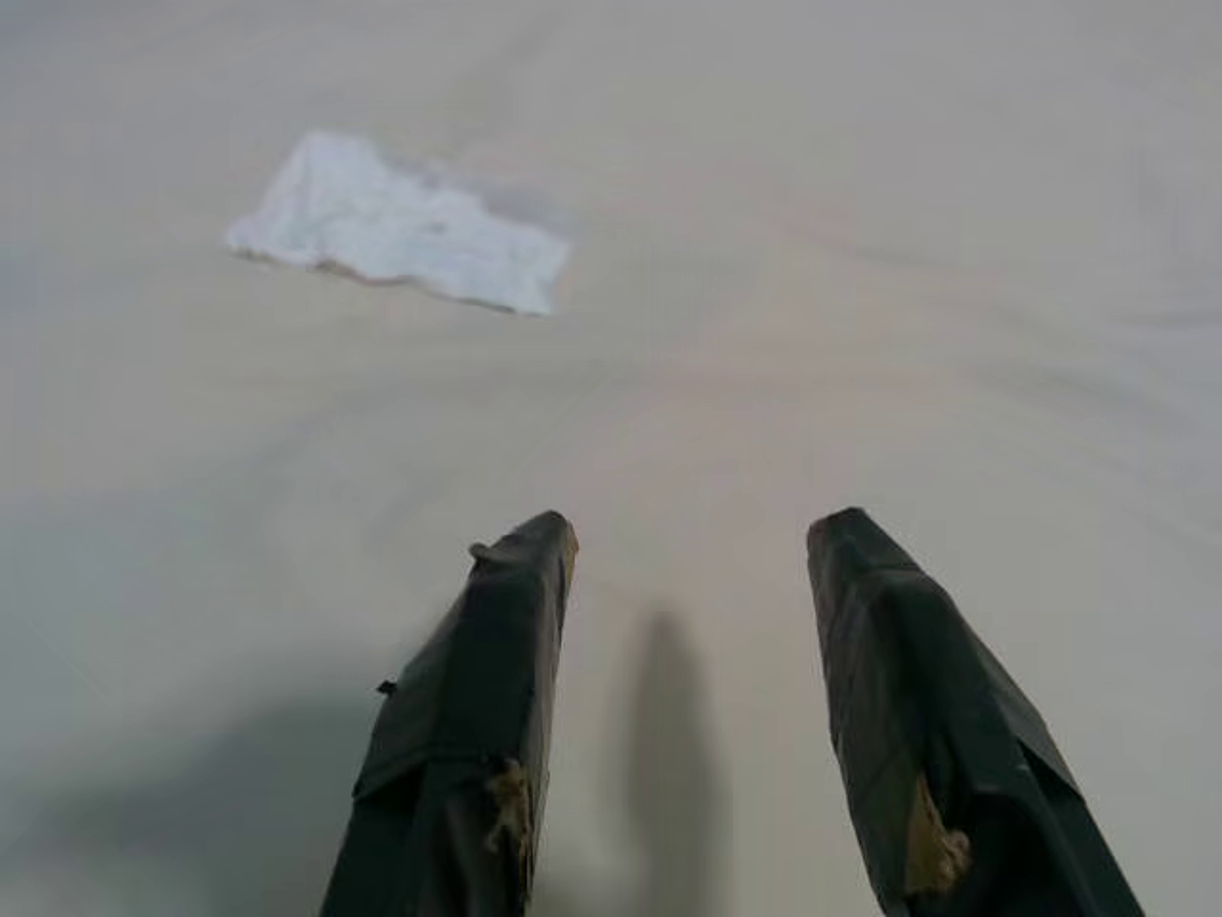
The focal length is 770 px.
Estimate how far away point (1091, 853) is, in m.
0.061
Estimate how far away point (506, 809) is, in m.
0.066
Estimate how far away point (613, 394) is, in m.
0.200
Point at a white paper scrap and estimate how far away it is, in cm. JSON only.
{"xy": [390, 226], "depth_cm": 22.9}
